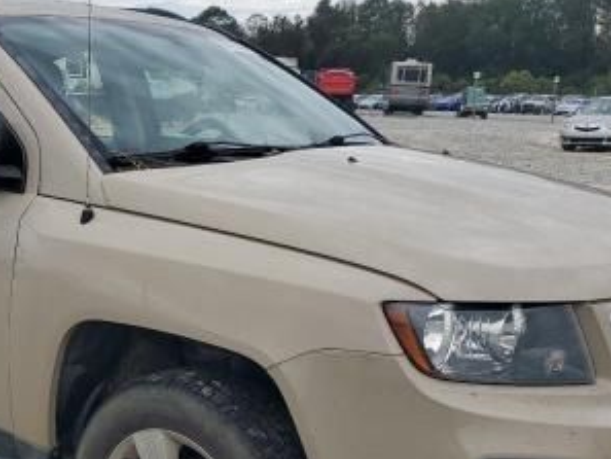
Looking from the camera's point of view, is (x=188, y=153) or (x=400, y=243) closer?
(x=400, y=243)

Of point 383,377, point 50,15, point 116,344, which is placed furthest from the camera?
point 50,15

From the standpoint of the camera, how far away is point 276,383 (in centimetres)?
255

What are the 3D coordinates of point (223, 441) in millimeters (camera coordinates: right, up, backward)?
(-198, -515, -2591)

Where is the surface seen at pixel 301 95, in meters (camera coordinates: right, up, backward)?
(-0.02, 0.51, -4.23)

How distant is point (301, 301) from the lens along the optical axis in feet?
8.21

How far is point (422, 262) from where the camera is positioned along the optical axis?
2.50 metres

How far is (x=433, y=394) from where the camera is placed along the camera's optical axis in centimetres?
240

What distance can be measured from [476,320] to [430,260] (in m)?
0.17

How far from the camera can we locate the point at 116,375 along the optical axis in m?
3.02

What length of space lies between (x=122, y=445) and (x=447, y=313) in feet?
3.17

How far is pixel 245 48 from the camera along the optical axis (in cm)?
453

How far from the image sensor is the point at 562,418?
2447 millimetres

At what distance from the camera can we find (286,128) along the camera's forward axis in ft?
12.3

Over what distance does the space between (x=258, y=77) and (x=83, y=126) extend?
117 centimetres

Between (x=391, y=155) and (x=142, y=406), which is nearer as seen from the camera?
(x=142, y=406)

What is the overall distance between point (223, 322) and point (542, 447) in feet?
2.56

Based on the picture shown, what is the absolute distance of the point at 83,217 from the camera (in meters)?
2.91

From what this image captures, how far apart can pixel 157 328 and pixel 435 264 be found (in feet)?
2.35

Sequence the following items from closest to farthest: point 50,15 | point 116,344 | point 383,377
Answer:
point 383,377
point 116,344
point 50,15

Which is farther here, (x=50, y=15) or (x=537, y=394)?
(x=50, y=15)

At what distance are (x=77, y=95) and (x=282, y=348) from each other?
1.16 meters

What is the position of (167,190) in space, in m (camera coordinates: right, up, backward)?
(-0.36, 0.10, -2.84)
